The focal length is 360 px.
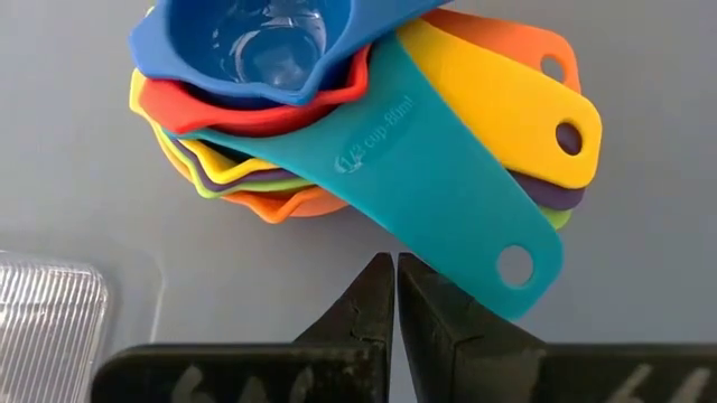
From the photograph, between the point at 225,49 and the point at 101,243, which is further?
the point at 101,243

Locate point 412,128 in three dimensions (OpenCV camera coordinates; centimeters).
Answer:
(1.2, -1.8, 8.7)

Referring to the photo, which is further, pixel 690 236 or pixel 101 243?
pixel 101 243

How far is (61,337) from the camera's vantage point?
0.154 m

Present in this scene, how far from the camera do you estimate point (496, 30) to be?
105 mm

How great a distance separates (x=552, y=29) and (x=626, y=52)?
1.29 inches

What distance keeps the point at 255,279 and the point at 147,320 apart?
50 mm

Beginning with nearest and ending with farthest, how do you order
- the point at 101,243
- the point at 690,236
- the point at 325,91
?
the point at 325,91 → the point at 690,236 → the point at 101,243

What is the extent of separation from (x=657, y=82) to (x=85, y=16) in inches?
10.97

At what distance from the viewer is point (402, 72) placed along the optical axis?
0.291 feet

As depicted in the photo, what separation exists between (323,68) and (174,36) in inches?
1.55

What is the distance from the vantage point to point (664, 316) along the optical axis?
0.136m

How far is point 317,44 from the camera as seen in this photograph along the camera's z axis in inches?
3.64

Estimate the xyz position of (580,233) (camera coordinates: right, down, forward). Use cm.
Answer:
(8.8, 1.1, 14.5)

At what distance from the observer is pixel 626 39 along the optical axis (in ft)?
0.522

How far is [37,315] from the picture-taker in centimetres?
15.7

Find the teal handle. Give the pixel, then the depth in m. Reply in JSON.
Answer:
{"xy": [448, 190], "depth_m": 0.087}

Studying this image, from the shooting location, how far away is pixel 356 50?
0.085 m
